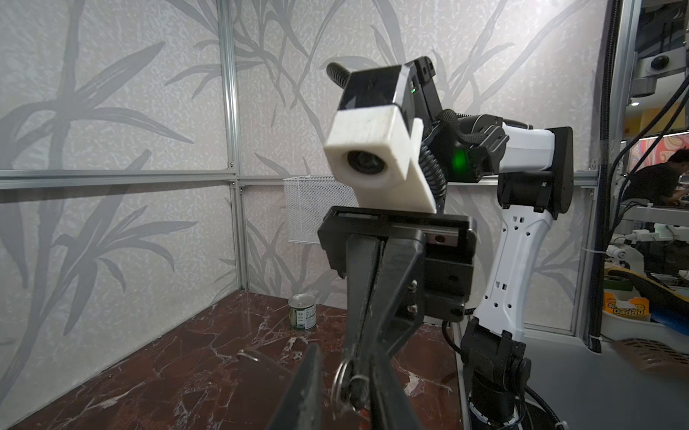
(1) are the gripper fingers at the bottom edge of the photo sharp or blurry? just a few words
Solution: dark and blurry
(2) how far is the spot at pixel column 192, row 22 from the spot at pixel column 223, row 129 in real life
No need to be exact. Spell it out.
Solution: twenty-nine centimetres
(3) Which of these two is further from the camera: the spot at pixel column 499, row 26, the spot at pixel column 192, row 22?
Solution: the spot at pixel column 192, row 22
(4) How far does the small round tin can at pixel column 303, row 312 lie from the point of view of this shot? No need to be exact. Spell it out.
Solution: sixty-seven centimetres
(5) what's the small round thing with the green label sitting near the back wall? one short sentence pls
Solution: it's a small tin can.
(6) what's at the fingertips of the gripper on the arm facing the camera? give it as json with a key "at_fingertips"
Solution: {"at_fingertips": "shiny metal ring-shaped object"}
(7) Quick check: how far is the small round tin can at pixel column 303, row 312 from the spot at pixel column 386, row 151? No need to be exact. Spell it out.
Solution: sixty-three centimetres
